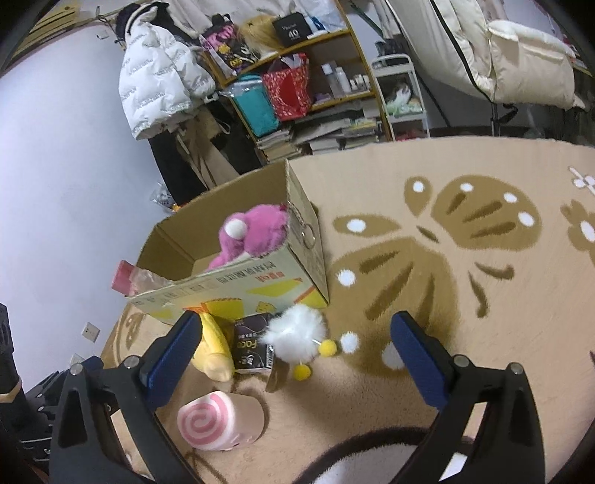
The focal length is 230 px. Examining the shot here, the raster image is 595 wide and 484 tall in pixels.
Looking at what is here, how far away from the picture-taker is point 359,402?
16.5cm

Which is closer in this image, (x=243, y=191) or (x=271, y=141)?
(x=243, y=191)

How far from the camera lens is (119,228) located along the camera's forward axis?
1.000 metres

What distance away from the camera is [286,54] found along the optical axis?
0.769 metres

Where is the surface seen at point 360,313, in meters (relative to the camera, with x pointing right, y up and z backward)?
(0.066, -0.068, -0.225)

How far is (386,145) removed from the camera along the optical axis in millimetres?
445

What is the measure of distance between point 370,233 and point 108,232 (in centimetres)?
129.3

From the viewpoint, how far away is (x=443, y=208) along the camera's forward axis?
26.1 centimetres

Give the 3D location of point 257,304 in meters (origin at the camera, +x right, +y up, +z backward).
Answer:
(-0.041, -0.060, -0.236)

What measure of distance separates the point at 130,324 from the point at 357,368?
1.585 feet

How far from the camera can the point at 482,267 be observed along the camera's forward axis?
0.188 meters

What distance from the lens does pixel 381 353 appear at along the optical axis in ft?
0.617

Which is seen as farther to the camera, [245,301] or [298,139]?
[298,139]

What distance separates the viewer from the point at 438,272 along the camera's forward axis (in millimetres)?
213

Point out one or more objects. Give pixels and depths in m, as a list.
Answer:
- cardboard box (238,286): 0.207 m
- cluttered shelf (308,85): 0.878 m
- yellow plush dog (214,350): 0.193 m
- small black packet (251,344): 0.226 m
- pink plush bear (253,232): 0.182 m
- blanket (465,260): 0.204 m

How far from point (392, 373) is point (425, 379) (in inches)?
4.92

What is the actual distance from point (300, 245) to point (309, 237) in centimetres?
4.1

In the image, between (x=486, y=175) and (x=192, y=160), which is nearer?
(x=486, y=175)
